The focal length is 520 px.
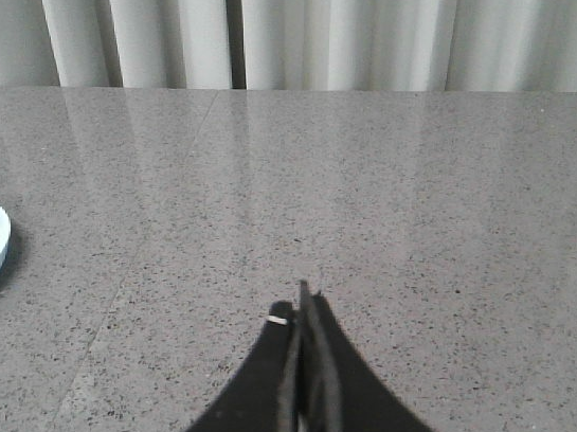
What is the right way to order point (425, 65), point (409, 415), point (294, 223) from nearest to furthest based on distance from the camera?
point (409, 415) → point (294, 223) → point (425, 65)

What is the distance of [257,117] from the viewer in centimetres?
64.0

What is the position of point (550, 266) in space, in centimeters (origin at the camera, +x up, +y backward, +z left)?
(-3.7, -38.8, -19.3)

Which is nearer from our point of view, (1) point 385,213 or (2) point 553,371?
(2) point 553,371

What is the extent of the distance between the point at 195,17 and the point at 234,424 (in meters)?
0.690

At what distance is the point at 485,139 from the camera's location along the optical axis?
22.86 inches

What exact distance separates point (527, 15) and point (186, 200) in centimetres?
50.2

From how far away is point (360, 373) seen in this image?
83 millimetres

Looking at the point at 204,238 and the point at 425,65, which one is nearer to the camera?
the point at 204,238

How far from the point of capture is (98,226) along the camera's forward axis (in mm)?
438

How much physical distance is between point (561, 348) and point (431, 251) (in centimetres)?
11.3

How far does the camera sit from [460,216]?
44.6 centimetres

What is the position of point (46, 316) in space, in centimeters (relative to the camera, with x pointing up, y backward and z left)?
(-6.5, -34.8, 15.9)

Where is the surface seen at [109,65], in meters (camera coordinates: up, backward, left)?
(0.218, -0.750, 0.258)

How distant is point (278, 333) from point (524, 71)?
0.720 m

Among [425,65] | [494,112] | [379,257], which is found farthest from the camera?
[425,65]

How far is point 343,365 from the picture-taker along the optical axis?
8.5 centimetres

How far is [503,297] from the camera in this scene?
0.361m

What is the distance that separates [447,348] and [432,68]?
0.484 metres

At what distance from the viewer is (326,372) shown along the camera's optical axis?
83 millimetres

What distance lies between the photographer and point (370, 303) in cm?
35.6

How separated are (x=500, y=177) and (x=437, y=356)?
251 mm

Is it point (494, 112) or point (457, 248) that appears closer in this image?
point (457, 248)
